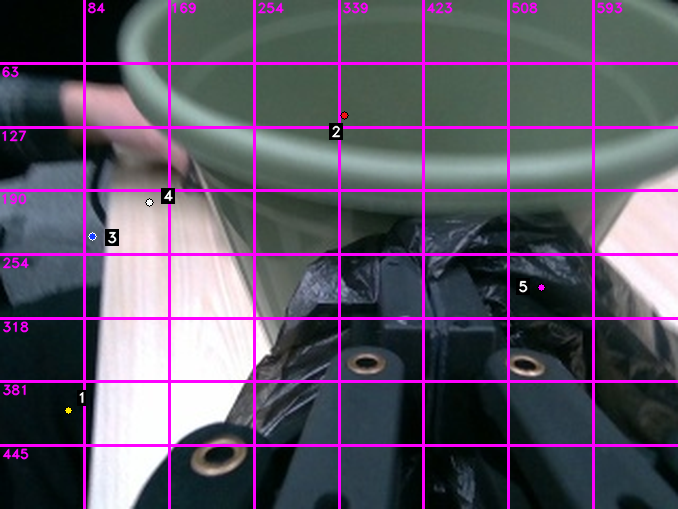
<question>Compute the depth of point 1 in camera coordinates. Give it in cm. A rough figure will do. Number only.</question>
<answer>37</answer>
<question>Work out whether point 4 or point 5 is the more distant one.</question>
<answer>point 4</answer>
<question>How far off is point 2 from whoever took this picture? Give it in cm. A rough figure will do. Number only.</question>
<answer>28</answer>
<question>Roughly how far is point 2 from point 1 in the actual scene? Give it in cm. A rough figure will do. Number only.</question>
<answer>31</answer>
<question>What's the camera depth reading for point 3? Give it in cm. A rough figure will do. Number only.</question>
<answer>140</answer>
